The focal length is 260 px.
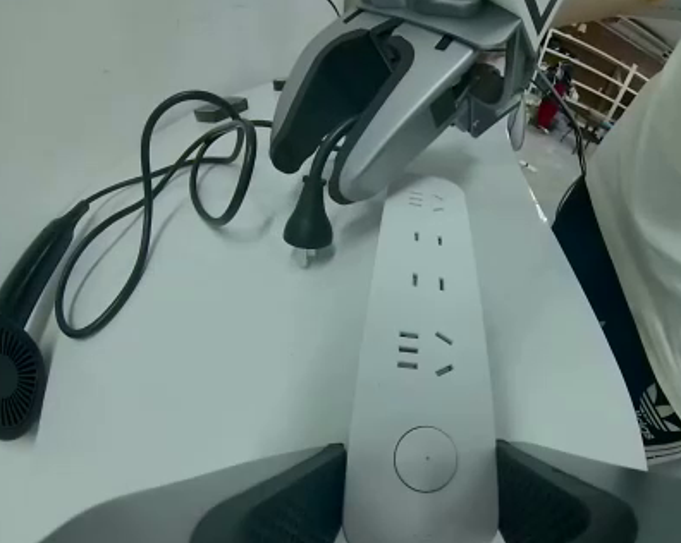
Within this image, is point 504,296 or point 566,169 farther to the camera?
point 566,169

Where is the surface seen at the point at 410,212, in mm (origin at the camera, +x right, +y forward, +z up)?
(35, 133, 32)

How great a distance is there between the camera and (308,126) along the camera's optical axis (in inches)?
6.30

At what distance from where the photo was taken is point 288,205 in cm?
21.0

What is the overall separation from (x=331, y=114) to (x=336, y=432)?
0.605ft

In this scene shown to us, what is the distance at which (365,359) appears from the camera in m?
0.09

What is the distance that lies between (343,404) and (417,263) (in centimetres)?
7.4

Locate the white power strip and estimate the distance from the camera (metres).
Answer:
(418,303), 0.103 metres

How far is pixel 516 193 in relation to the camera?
21.5cm

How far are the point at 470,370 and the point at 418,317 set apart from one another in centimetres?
3.0

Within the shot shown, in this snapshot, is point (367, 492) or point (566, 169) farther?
point (566, 169)

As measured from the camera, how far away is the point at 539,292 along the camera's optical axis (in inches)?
5.49

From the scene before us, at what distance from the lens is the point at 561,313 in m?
0.13

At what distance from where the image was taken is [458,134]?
0.990 feet

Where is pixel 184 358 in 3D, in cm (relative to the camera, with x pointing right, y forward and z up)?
(-8.6, 13.3, -4.3)

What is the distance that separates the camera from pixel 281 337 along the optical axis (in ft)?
0.45

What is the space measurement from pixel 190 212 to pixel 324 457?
0.22 m
